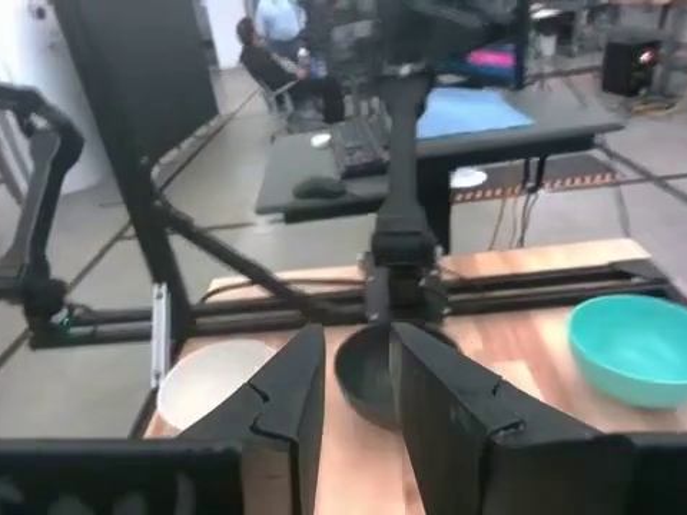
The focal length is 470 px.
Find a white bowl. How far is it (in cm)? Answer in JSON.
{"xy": [219, 366], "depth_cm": 61.8}
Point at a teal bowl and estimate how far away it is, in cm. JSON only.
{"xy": [651, 352], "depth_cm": 54.9}
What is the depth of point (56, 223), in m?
3.72
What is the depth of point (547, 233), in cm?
251.3
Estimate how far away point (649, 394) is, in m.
0.47
